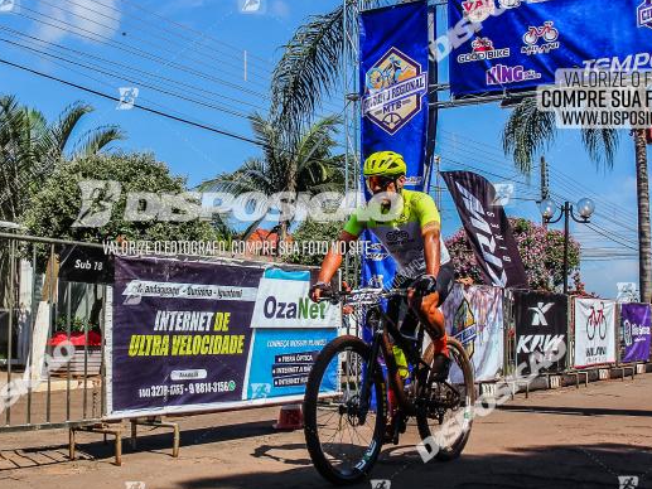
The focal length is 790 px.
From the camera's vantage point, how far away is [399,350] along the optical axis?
5.77 m

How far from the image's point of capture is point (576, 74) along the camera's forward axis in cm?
998

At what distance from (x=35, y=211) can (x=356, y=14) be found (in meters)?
13.9

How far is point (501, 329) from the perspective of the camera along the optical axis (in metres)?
12.6

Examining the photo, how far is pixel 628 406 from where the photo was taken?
10728 millimetres

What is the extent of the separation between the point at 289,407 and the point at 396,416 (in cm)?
309

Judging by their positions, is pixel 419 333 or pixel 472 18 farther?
pixel 472 18

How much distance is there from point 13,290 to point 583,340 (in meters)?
11.8

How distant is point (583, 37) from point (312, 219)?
3257 cm

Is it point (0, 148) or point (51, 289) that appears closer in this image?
point (51, 289)

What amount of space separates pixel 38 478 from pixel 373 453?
7.91 feet

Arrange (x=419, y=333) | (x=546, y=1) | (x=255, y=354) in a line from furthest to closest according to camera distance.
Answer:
(x=546, y=1) > (x=255, y=354) > (x=419, y=333)

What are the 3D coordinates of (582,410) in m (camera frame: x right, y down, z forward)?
(3.11, 2.02, 10.07)

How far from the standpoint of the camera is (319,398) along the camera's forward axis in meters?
5.14

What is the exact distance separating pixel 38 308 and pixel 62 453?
1.35 metres

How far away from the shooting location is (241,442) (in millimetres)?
7332

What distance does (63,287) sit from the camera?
28.3ft

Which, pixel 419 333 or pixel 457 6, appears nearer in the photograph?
pixel 419 333

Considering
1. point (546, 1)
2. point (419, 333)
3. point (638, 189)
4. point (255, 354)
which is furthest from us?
point (638, 189)

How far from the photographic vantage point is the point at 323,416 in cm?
526

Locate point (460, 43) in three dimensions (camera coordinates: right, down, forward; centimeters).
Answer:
(176, -265, 1060)

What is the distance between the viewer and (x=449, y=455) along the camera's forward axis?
20.1ft

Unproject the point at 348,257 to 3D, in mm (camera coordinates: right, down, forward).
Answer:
(304, 183, 11075)
